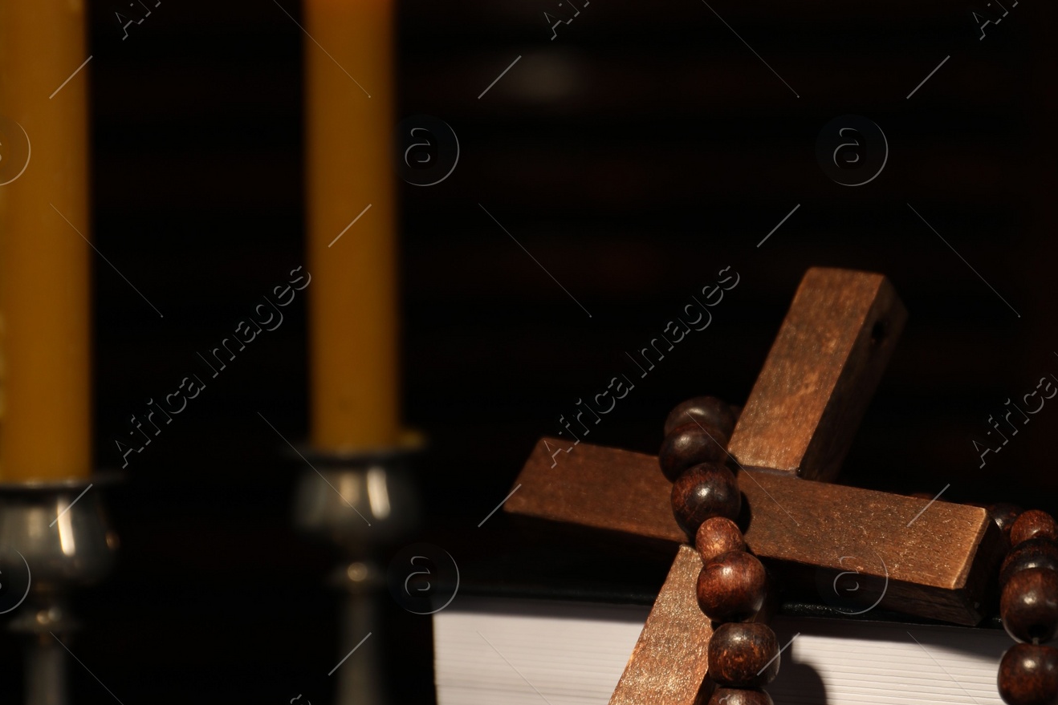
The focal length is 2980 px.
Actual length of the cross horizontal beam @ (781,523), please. 9.0 centimetres.
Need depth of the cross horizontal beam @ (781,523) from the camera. 56.8 centimetres.
